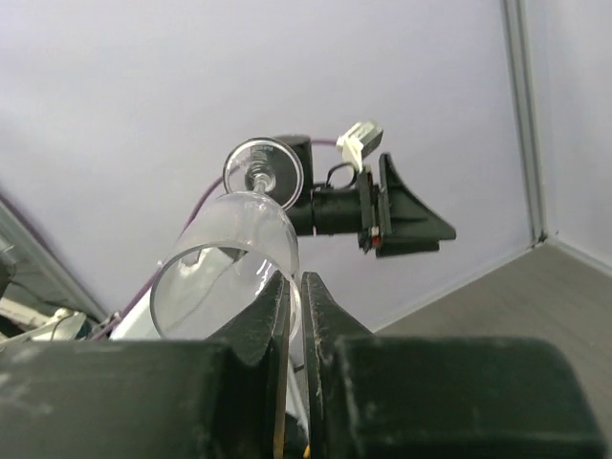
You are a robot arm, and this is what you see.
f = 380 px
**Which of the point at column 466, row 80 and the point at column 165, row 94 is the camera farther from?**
the point at column 466, row 80

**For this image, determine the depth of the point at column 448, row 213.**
approx. 90.0 centimeters

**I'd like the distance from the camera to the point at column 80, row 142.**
approx. 65.6 centimeters

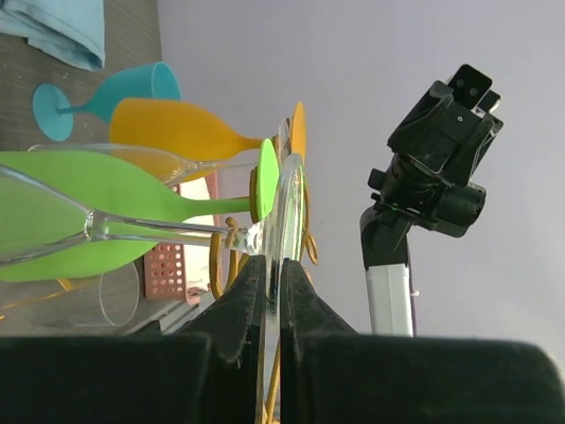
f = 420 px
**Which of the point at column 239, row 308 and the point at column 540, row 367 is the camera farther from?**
the point at column 239, row 308

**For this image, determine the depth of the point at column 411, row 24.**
approx. 86.2 centimeters

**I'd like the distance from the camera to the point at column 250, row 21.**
approx. 91.7 centimeters

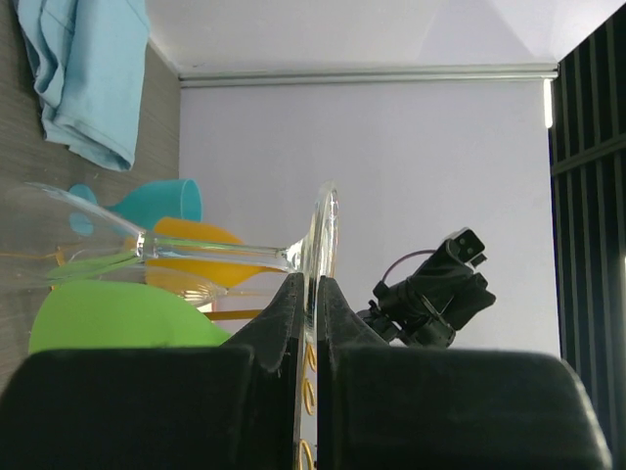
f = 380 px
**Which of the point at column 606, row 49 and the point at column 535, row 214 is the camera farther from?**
the point at column 606, row 49

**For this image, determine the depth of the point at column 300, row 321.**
approx. 9.9 centimeters

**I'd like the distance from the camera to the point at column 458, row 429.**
approx. 3.0 centimeters

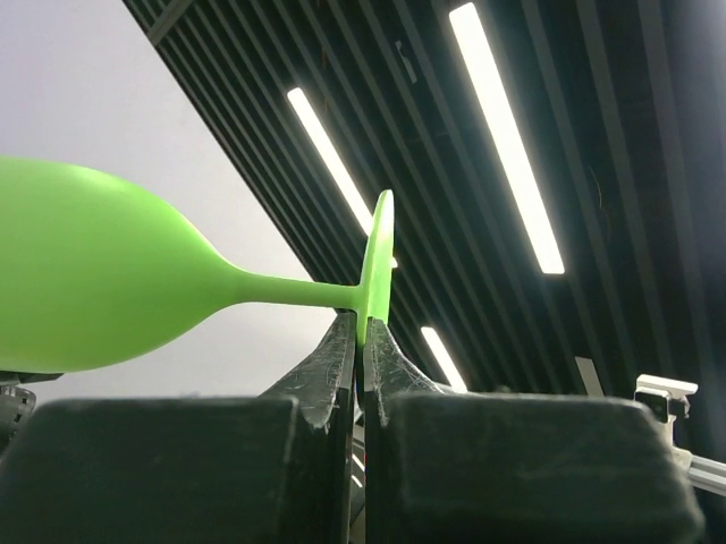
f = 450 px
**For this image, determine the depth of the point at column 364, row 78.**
approx. 228.9 centimeters

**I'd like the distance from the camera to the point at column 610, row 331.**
approx. 245.3 centimeters

